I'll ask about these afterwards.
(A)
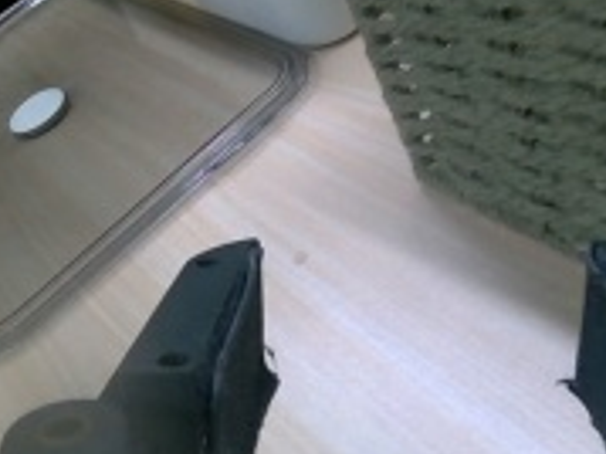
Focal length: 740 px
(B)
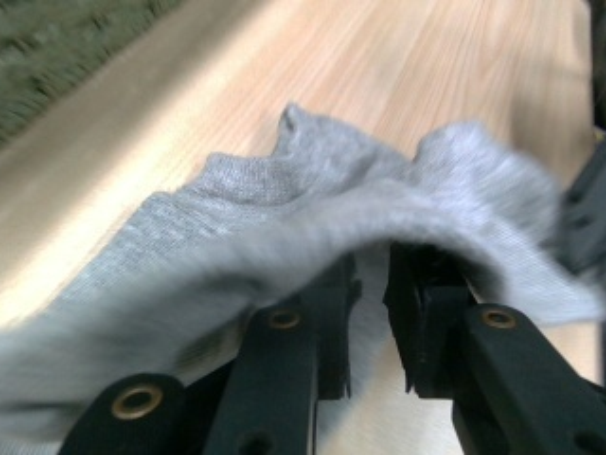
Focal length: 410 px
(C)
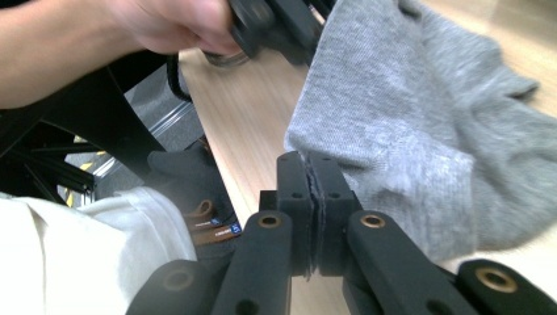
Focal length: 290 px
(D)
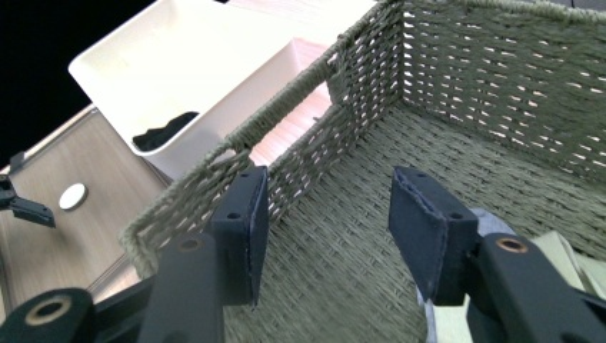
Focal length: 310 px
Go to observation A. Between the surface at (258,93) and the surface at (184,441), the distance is 30 centimetres.
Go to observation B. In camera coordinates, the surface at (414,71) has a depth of 19 centimetres.
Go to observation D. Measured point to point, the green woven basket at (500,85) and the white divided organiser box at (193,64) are 40 centimetres apart.
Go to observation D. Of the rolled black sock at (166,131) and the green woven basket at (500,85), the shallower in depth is the green woven basket.
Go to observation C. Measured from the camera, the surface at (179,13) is 13 centimetres away.
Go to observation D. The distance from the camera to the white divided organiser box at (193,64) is 47 centimetres.
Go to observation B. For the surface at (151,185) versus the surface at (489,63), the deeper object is the surface at (489,63).
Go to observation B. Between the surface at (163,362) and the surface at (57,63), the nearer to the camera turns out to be the surface at (163,362).
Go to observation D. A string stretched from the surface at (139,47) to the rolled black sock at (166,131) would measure 26 centimetres.
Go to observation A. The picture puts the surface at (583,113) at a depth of 18 centimetres.
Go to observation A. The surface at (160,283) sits 30 centimetres from the camera.
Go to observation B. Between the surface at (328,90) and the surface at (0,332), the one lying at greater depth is the surface at (328,90).
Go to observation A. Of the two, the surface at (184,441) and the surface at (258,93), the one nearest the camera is the surface at (184,441).
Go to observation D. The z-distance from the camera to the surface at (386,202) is 26 centimetres.
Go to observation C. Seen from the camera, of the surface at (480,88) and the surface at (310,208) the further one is the surface at (480,88).
